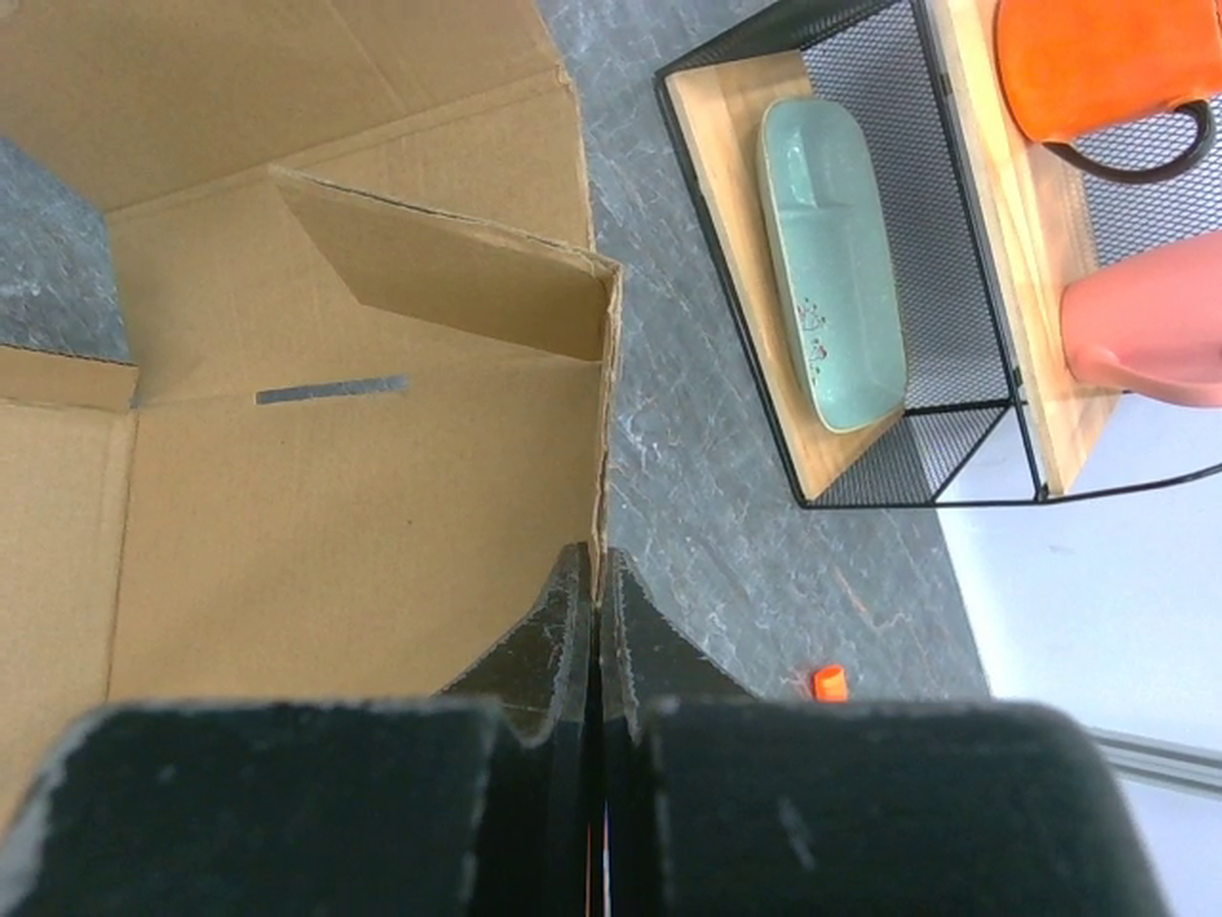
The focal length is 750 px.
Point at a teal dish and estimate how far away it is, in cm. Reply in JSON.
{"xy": [816, 172], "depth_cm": 50.5}
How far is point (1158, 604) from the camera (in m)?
0.607
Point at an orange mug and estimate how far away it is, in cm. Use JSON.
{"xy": [1089, 65], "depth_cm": 34.6}
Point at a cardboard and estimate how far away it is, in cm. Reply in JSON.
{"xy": [214, 574], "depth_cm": 21.4}
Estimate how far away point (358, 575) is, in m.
0.189
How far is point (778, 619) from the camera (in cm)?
50.0
